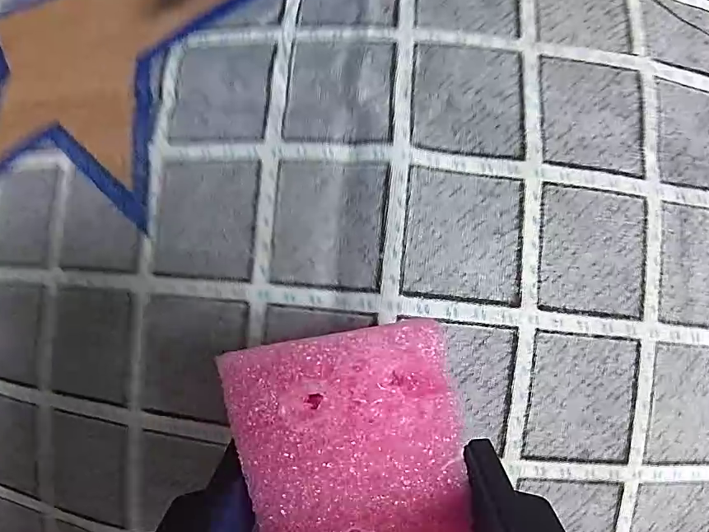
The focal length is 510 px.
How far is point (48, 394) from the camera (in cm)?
14.8
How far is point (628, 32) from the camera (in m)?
0.128
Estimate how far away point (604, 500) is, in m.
0.128
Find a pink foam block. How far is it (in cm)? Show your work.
Pixel: (356, 473)
Edge pixels: (251, 503), (462, 461)
Apparent size = √((462 − 251)² + (503 − 461)²) = 215 px
Physical size ≈ 4.6 cm
Distance = focal length × physical size / apparent size = 510 × 4.6 / 215 = 10.9 cm
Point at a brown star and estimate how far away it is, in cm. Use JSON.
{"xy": [83, 61], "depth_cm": 14.9}
